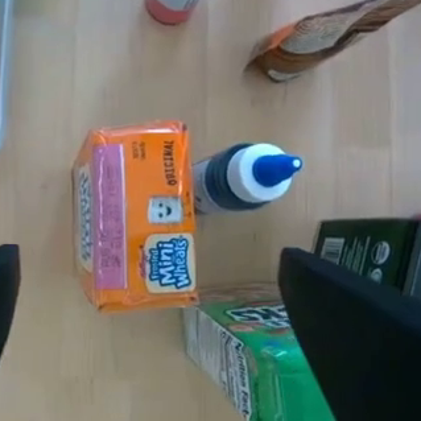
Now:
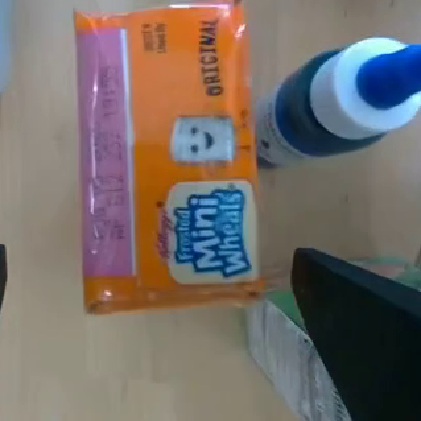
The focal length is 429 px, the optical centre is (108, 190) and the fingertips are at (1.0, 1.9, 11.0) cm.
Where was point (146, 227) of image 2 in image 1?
[132, 260]
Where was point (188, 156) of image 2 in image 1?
[157, 219]
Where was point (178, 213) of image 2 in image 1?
[151, 251]
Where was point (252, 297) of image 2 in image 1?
[192, 300]
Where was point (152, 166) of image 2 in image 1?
[136, 225]
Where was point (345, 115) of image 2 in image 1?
[246, 189]
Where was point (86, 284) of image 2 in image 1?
[97, 292]
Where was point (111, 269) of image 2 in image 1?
[112, 284]
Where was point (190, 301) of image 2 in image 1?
[156, 303]
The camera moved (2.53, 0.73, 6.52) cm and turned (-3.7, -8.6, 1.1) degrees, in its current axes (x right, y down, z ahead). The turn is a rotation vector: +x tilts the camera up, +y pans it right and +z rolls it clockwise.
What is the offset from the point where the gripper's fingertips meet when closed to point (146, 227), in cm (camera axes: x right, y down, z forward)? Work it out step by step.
Same point in image 1: (132, 260)
Lens distortion: small
With the camera's turn undone = (132, 260) rotated by (3.7, 8.6, -1.1) degrees = (198, 232)
Disparity in x = 198 - 146 = 52 px
Pixels from centre = 198 - 108 = 90 px
Depth = (focal length × move right - pixels from centre × move ahead) / disparity = (429 × 2.53 - 90 × 6.52) / 52 = (1085.37 - 586.8) / 52 = 498.57 / 52 = 9.6 cm
Right of the camera = (x - centre x) × depth / focal length = (146 - 108) × 9.6 / 429 = 0.9 cm
Down from the camera = (y - centre y) × depth / focal length = (227 - 190) × 9.6 / 429 = 0.8 cm
From the fingertips = (right, down, depth) - fingertips = (0.9, 0.8, 9.6) - (1.0, 1.9, 11.0) = (-0.1, -1.1, -1.4) cm
Would the fingertips close on that exact spot? maybe
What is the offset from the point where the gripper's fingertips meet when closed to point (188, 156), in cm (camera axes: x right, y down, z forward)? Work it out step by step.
Same point in image 1: (157, 219)
Lens distortion: small
With the camera's turn undone = (157, 219) rotated by (3.7, 8.6, -1.1) degrees = (224, 190)
Disparity in x = 224 - 188 = 36 px
Pixels from centre = 224 - 108 = 116 px
Depth = (focal length × move right - pixels from centre × move ahead) / disparity = (429 × 2.53 - 116 × 6.52) / 36 = (1085.37 - 756.32) / 36 = 329.05 / 36 = 9.1 cm
Right of the camera = (x - centre x) × depth / focal length = (188 - 108) × 9.1 / 429 = 1.7 cm
Down from the camera = (y - centre y) × depth / focal length = (156 - 190) × 9.1 / 429 = -0.7 cm
From the fingertips = (right, down, depth) - fingertips = (1.7, -0.7, 9.1) - (1.0, 1.9, 11.0) = (0.7, -2.6, -1.9) cm
Would the fingertips close on that exact spot? no
